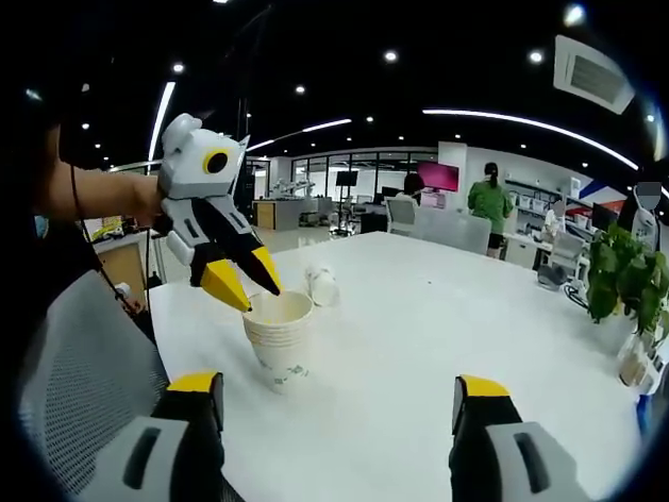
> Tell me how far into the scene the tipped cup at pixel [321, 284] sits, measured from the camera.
About 1.4 feet from the camera.
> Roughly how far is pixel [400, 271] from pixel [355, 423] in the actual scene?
About 1.7 feet, straight-line.
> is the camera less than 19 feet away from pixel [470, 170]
yes
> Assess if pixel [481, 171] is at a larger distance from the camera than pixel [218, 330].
yes
